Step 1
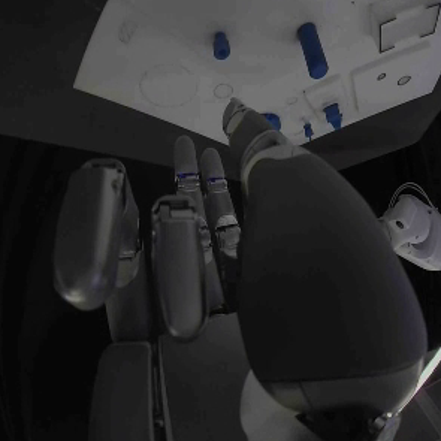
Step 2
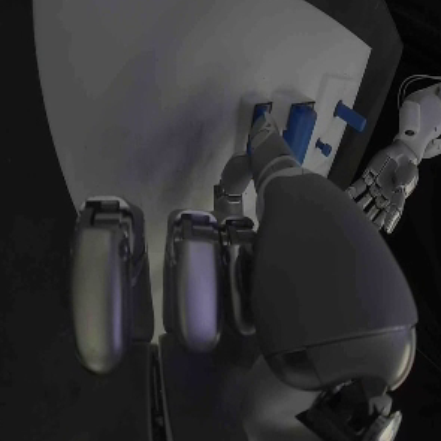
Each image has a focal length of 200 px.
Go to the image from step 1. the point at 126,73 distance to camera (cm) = 15.6
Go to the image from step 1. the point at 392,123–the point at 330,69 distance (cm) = 29.5
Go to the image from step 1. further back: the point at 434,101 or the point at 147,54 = point at 434,101
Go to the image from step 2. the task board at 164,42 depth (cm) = 9.4
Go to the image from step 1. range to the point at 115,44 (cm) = 12.6
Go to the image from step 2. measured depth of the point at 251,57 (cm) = 13.3
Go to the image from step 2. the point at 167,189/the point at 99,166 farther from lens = point at 167,189
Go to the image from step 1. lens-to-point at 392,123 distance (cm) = 31.4
